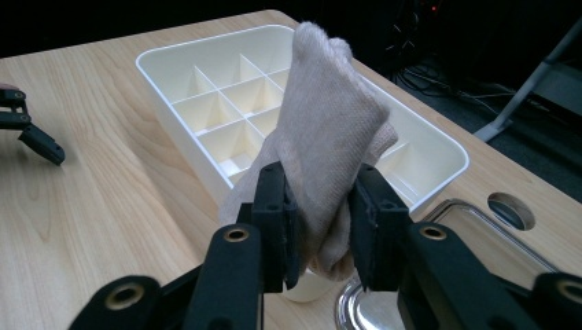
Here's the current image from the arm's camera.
the beige folded sock seen at (330,138) depth estimate (centimetres)	8.2
camera-to-spot at (464,116) distance (centimetres)	186.1
the spot at (507,85) distance from viewpoint (centimetres)	198.9
the spot at (555,105) depth from viewpoint (centimetres)	191.8
